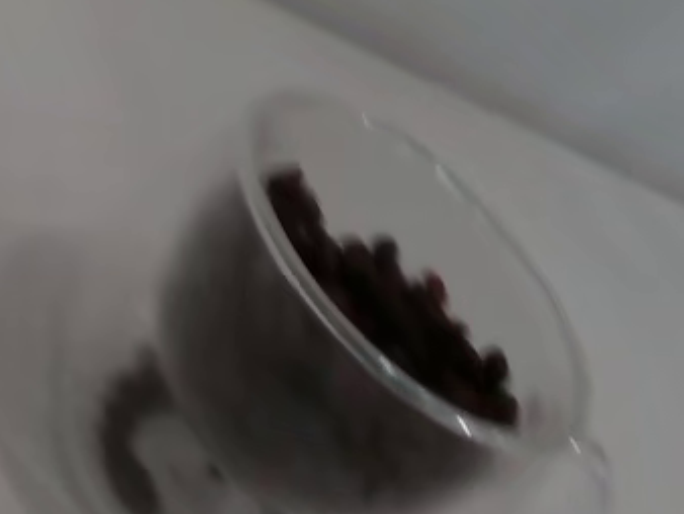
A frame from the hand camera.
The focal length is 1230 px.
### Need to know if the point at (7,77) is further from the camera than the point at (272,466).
yes

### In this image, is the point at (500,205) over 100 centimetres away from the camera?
no

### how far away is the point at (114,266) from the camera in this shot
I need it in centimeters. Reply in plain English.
The distance from the camera to the point at (114,266) is 31 centimetres.

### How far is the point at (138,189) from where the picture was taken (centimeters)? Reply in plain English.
The point at (138,189) sits 34 centimetres from the camera.

